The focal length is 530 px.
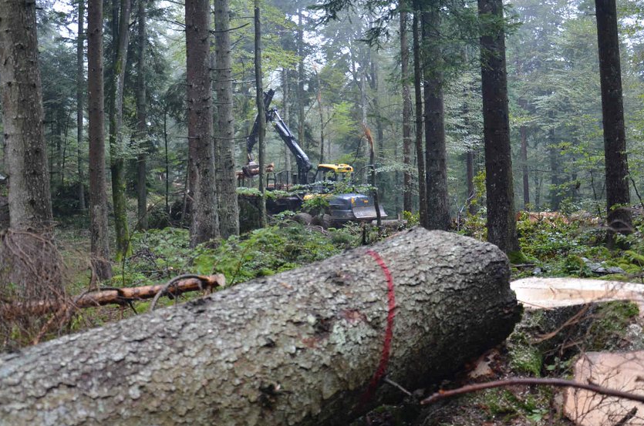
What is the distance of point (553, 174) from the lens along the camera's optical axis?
3179cm

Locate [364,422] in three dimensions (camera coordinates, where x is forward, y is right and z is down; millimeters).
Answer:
(4093, 319, 1599)

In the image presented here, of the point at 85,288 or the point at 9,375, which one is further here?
the point at 85,288

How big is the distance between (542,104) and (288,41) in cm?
1729

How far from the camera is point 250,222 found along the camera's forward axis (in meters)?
16.0

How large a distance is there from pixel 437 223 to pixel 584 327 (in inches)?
310

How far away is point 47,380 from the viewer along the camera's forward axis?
7.94ft

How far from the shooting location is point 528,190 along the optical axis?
34.0 meters

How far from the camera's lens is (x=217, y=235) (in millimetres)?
8729

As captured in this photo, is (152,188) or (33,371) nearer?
(33,371)

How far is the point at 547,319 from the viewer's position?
451 centimetres

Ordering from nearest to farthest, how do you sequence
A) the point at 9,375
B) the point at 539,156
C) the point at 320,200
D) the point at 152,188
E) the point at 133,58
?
the point at 9,375
the point at 320,200
the point at 133,58
the point at 152,188
the point at 539,156

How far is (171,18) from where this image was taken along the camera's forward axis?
21.9m

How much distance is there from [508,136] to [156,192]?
1805 cm

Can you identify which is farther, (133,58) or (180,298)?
(133,58)

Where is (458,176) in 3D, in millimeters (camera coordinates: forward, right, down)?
(31593, 8007, -2145)

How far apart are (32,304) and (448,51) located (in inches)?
417

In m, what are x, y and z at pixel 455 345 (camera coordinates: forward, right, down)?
(3.91, 0.96, 0.96)

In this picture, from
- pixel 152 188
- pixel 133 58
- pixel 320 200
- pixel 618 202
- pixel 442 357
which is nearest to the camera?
pixel 442 357

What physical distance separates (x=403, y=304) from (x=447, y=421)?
2.83ft

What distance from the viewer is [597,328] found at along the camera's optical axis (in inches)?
168

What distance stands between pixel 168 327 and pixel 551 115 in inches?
1268

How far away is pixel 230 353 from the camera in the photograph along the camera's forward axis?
9.36 feet
